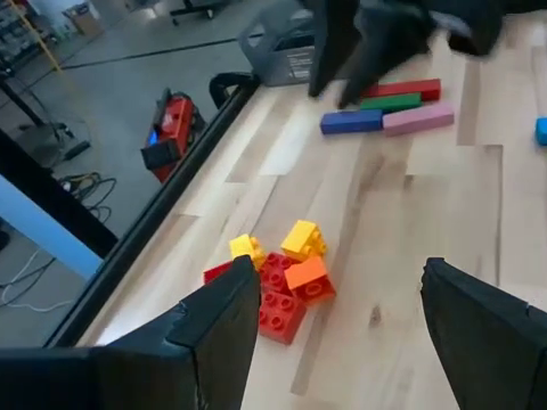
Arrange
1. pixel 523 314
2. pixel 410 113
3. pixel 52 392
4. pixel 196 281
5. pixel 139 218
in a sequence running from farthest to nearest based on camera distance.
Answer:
pixel 139 218 → pixel 410 113 → pixel 196 281 → pixel 523 314 → pixel 52 392

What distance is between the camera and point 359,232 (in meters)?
0.334

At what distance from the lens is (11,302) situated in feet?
6.255

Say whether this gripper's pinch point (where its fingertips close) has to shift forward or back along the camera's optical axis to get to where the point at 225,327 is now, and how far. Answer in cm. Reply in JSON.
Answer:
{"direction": "back", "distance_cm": 3.5}

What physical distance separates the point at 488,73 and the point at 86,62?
4.847m

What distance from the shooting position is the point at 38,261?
206.7 centimetres

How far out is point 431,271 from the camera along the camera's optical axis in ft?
0.317

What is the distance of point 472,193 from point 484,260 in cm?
7.2

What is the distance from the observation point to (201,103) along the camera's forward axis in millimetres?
2651

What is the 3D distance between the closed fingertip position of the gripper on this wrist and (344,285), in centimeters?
20.5

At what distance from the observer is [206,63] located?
3.155 metres

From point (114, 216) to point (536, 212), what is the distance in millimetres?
2096

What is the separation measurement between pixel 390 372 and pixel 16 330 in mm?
1987

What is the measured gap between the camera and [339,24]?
0.291 m

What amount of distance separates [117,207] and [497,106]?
2.073 m

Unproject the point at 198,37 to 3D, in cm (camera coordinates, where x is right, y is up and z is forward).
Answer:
(-71.7, 163.6, 367.9)

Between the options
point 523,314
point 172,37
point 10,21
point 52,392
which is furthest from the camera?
point 10,21

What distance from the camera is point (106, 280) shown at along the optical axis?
40.2 cm

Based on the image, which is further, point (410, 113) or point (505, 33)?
point (505, 33)

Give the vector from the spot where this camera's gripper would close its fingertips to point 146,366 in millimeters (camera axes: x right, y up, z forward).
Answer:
(-36, 0, -61)

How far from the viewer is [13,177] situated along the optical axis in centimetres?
102.1

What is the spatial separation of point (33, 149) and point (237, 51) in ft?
5.781

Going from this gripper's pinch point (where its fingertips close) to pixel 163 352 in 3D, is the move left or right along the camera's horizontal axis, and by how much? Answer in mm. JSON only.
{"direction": "left", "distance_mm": 37}

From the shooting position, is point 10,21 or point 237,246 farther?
point 10,21

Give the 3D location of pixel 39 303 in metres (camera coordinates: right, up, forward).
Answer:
(-1.089, -0.462, 1.819)

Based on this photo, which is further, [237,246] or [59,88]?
[59,88]

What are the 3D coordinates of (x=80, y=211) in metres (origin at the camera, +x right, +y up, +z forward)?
(-0.590, -0.020, 1.191)
